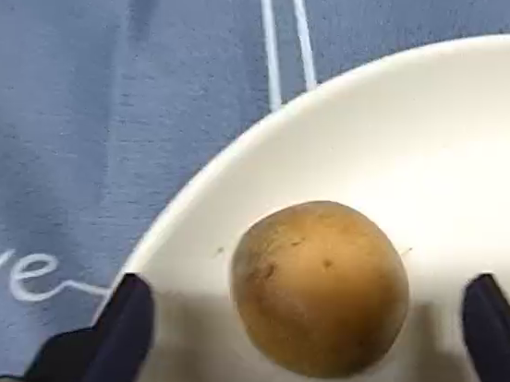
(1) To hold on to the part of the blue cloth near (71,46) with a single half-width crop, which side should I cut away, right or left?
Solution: right
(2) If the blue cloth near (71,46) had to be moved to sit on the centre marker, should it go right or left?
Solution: right
